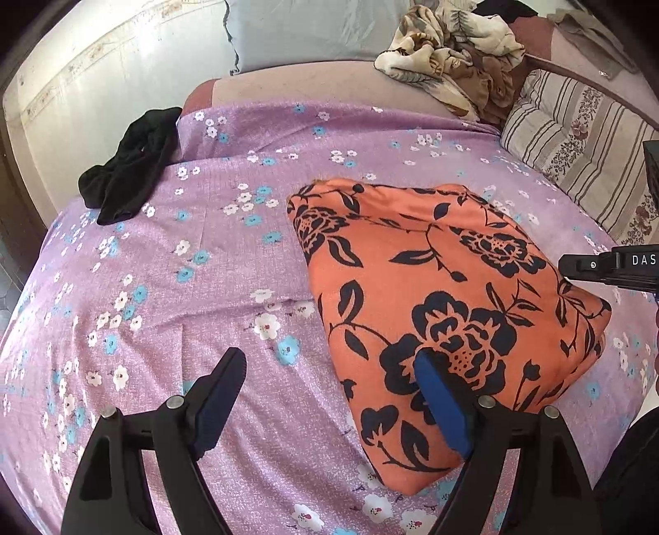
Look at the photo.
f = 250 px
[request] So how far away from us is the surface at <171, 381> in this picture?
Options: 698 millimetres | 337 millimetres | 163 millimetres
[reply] 163 millimetres
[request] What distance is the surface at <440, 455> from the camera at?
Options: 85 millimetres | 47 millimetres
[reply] 85 millimetres
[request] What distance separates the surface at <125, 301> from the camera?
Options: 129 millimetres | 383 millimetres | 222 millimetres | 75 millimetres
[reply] 222 millimetres
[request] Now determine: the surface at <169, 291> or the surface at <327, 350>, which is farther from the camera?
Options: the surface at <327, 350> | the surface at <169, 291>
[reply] the surface at <169, 291>
